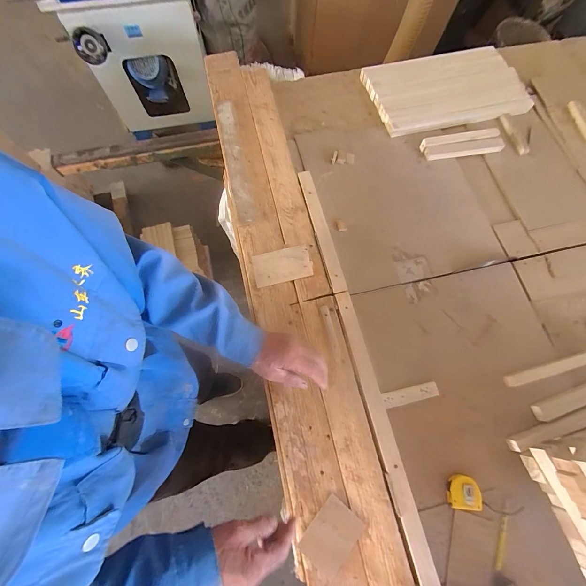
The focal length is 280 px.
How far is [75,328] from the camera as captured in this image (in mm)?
261

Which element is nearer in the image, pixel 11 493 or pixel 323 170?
pixel 11 493

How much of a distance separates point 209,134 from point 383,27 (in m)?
1.157

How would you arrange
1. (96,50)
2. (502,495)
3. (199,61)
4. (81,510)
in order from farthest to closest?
1. (199,61)
2. (96,50)
3. (502,495)
4. (81,510)

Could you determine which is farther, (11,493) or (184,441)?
(184,441)

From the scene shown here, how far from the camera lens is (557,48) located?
33.60 inches

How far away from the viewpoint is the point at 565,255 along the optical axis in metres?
0.692

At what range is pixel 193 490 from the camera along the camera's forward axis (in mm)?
1158

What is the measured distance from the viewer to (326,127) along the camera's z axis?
82.3cm

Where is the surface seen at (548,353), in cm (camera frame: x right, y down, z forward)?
(56.6, 13.5, 62.4)

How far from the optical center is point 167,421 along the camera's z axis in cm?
58.3

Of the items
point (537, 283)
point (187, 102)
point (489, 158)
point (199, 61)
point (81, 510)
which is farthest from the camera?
point (187, 102)

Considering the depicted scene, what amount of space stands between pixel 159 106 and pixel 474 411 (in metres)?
1.769

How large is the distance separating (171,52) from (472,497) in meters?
1.794

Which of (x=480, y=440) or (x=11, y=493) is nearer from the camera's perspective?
(x=11, y=493)

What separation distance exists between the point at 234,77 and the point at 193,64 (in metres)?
0.661

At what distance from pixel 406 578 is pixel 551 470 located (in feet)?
0.972

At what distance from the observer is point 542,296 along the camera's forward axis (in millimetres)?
666

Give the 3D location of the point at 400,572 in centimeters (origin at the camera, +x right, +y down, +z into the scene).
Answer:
(17.5, 45.5, 45.9)

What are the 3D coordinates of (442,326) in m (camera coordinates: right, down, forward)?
(0.339, 0.076, 0.640)

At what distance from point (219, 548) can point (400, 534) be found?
0.308 meters

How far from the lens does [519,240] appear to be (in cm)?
70.3

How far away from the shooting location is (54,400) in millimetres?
181
